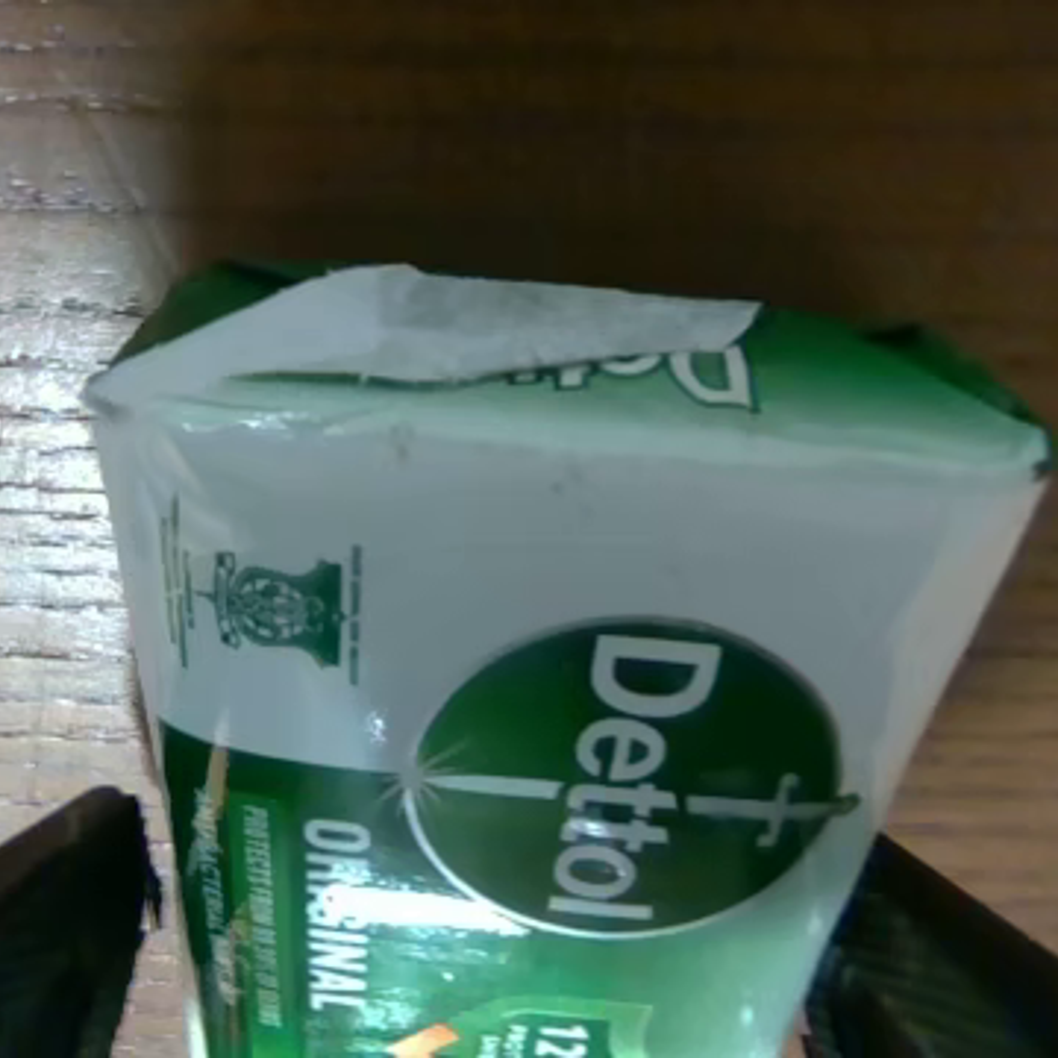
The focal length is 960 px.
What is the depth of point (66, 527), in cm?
8.7
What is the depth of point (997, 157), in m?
0.068
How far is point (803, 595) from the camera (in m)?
0.053
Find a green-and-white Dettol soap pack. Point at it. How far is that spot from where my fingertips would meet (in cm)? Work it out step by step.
Where the fingertips would meet: pixel (453, 875), depth ≈ 9.5 cm
Green-and-white Dettol soap pack: pixel (565, 539), depth ≈ 5.2 cm
Ahead = object depth - fingertip depth = 5.2 - 9.5 = -4.3 cm
Right of the fingertips ≈ 0.6 cm
Down from the fingertips ≈ -3.4 cm
Straight-line distance = √(ahead² + right² + down²) = √((-4.3)² + 0.6² + (-3.4)²) = 5.5 cm
